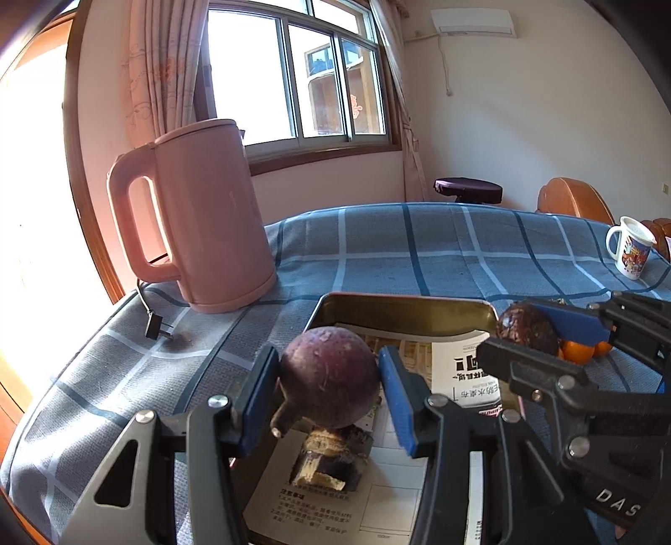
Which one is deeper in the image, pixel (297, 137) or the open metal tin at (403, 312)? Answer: pixel (297, 137)
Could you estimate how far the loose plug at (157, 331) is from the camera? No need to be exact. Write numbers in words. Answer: twenty-five centimetres
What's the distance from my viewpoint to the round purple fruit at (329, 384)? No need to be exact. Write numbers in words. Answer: ten centimetres
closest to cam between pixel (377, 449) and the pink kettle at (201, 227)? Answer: pixel (377, 449)
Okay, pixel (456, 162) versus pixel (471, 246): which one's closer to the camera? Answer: pixel (471, 246)
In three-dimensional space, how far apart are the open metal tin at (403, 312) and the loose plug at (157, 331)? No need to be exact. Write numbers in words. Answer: twenty-seven centimetres
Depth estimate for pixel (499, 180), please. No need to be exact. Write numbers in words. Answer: one hundred eighty-eight centimetres
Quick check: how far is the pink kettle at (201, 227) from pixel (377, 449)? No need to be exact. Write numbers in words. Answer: twenty-seven centimetres
